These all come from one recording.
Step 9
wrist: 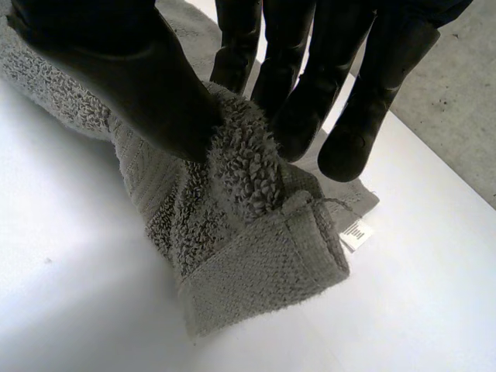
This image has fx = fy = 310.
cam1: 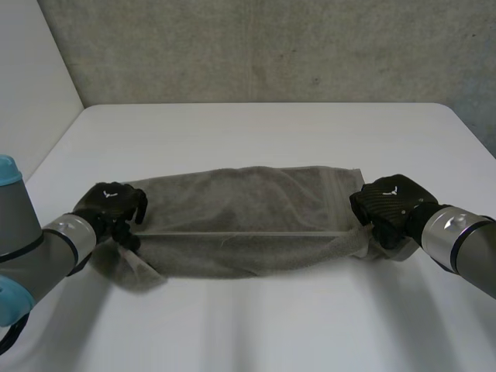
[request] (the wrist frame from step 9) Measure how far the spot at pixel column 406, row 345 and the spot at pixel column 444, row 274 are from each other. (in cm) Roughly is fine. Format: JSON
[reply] {"result_cm": 13}
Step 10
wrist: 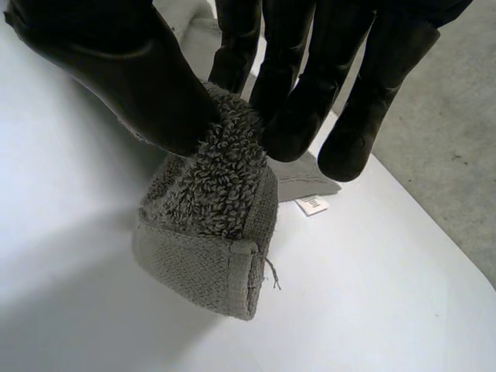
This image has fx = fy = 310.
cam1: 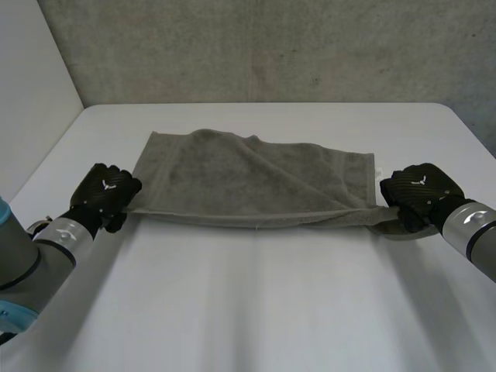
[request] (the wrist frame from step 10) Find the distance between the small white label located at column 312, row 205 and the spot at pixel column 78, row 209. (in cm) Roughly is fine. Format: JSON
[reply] {"result_cm": 24}
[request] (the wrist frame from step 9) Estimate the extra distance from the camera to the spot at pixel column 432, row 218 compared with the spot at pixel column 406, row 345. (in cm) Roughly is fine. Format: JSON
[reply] {"result_cm": 16}
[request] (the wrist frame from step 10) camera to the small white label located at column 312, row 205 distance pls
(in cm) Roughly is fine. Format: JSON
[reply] {"result_cm": 35}
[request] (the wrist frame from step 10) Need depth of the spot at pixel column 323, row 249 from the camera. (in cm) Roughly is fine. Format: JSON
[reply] {"result_cm": 31}
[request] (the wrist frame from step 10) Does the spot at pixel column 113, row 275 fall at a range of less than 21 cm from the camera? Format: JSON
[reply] {"result": true}
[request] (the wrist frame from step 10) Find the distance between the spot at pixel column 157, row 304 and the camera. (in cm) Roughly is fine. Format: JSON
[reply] {"result_cm": 17}
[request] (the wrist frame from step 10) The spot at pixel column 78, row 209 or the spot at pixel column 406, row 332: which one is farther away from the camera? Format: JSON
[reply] {"result": "spot at pixel column 406, row 332"}
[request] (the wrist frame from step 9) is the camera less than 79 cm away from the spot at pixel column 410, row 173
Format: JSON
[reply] {"result": true}
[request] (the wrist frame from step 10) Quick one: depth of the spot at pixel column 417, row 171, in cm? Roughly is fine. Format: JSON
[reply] {"result_cm": 60}
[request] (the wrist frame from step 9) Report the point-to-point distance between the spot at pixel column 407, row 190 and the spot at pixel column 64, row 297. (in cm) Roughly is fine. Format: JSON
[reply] {"result_cm": 43}
